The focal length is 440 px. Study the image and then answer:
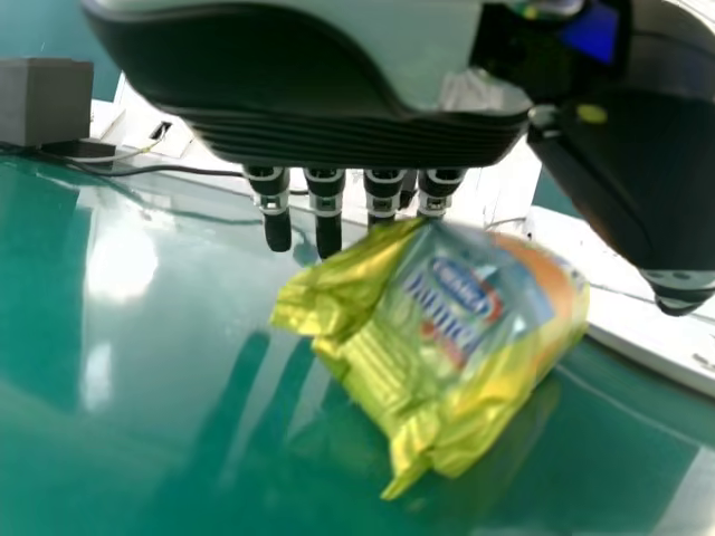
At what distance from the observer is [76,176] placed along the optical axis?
0.367 meters

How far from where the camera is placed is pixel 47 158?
41.6 cm

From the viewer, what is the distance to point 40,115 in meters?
0.391

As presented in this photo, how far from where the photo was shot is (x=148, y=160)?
55.3 centimetres

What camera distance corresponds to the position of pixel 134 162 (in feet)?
1.749

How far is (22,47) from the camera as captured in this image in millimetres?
659

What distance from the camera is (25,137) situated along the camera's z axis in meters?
0.378

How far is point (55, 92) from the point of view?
0.402 m

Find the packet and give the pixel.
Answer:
(465, 324)
